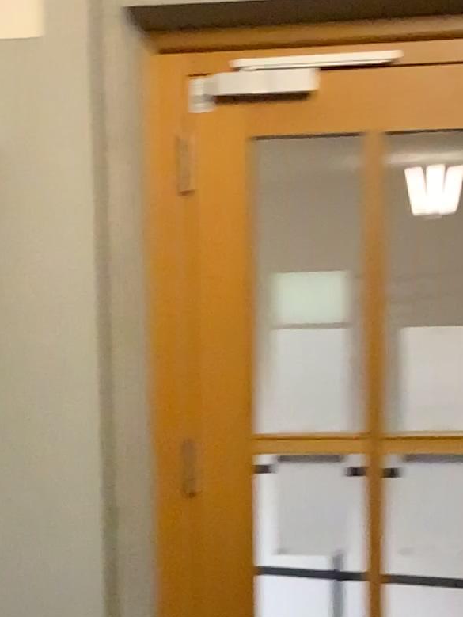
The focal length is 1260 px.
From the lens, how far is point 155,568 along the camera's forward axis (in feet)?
12.0

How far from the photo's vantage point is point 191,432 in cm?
364

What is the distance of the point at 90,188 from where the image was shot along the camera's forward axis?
3.52 metres

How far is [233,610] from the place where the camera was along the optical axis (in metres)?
3.62

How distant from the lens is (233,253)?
3.63 metres

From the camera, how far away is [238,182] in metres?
3.63

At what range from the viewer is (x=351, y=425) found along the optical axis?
363 cm

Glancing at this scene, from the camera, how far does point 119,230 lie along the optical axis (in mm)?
3560
